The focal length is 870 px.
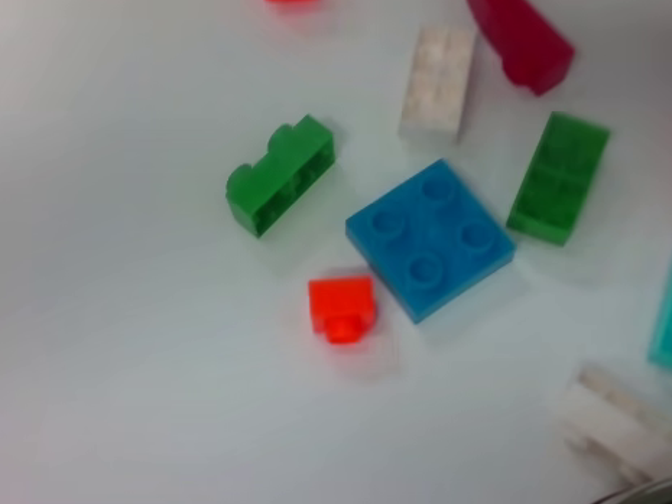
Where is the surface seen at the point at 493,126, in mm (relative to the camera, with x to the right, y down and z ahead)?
(42, -33, 236)

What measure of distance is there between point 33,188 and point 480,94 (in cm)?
12.3

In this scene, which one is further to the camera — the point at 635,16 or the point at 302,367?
the point at 635,16

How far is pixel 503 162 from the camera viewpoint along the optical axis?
23.2cm

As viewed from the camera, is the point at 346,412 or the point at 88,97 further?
the point at 88,97

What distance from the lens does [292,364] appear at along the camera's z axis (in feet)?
0.701

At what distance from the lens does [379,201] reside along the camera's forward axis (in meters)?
0.215

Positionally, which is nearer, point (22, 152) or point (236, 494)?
point (236, 494)

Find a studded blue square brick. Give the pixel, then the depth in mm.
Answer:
[432,239], 212 mm

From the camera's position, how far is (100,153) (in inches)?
9.37

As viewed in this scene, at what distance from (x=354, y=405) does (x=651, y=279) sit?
3.13 inches

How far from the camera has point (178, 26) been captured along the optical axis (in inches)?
9.94

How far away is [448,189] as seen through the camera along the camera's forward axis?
0.216 metres

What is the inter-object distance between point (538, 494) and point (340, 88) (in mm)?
118

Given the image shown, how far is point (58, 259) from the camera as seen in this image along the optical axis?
227 millimetres

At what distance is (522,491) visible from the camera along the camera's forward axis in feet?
0.659

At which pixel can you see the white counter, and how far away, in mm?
(65,432), 210 mm

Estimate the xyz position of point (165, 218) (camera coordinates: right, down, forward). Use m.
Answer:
(-0.045, -0.009, 0.230)

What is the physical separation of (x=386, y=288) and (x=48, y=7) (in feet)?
0.429
